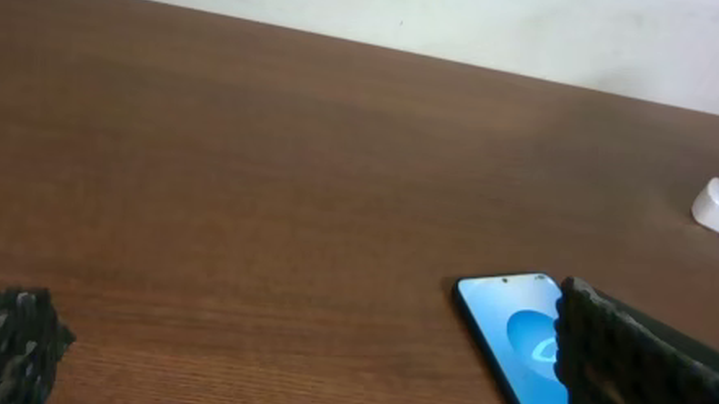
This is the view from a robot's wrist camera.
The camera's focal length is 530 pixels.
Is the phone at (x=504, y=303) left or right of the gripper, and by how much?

Right by 4.6 inches

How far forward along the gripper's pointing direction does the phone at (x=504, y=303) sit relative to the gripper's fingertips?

6.8 inches

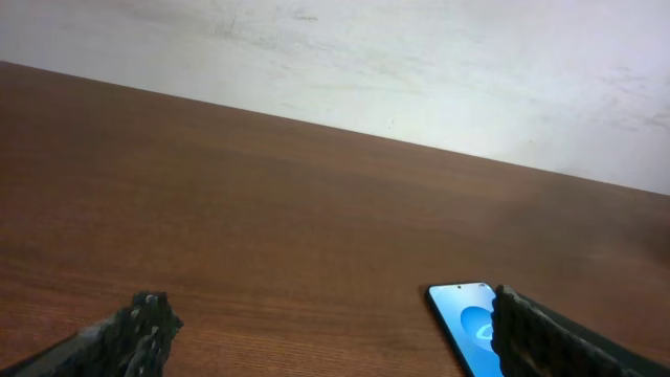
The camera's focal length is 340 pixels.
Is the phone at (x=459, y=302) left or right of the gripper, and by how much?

Right by 4.6 inches

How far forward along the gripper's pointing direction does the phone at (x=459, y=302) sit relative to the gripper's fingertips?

6.8 inches

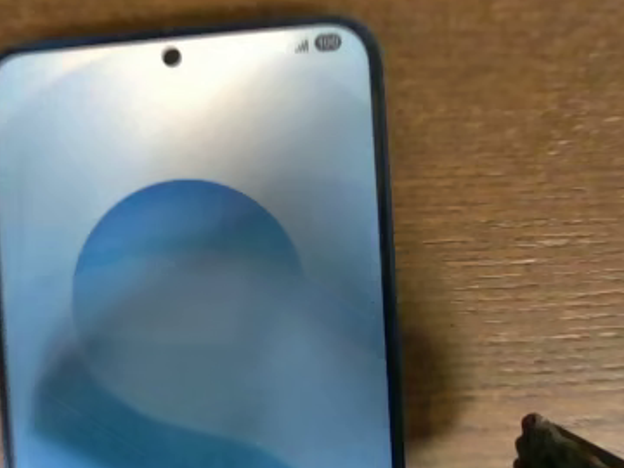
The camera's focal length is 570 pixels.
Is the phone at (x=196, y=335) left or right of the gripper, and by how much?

Left by 0.4 inches

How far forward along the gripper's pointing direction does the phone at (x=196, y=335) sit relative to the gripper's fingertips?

0.7 inches

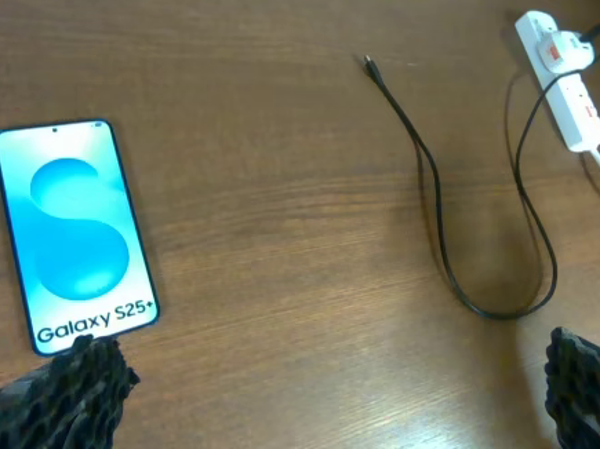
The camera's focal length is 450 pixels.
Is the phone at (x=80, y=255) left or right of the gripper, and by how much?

Left by 6.9 inches

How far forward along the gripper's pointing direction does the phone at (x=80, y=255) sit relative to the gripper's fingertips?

7.2 inches

